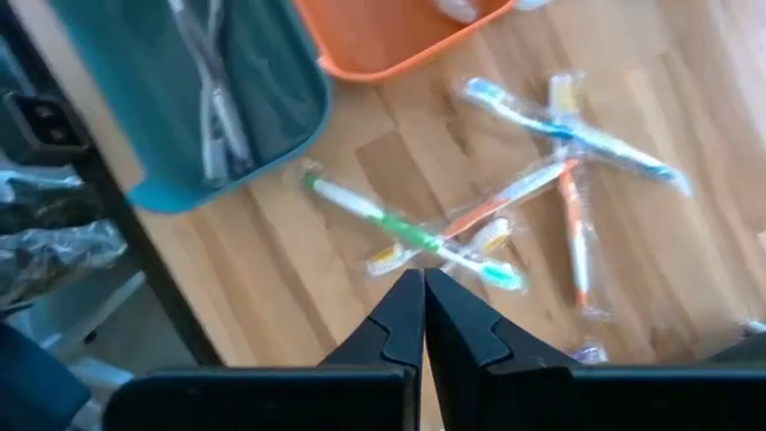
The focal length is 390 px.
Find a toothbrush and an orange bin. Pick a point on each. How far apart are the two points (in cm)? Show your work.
Toothbrush: pixel (496, 273), depth: about 31.5 cm
Orange bin: pixel (376, 36), depth: about 29.5 cm
Gap in the image plane: about 20.8 cm
Depth gap = 31.5 - 29.5 = 2.0 cm
Distance = sqrt(gap in the image plane^2 + depth gap^2) = sqrt(20.8^2 + 2.0^2) = 20.9 cm
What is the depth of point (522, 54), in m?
0.303
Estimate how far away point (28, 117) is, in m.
0.263
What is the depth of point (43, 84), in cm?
30.2
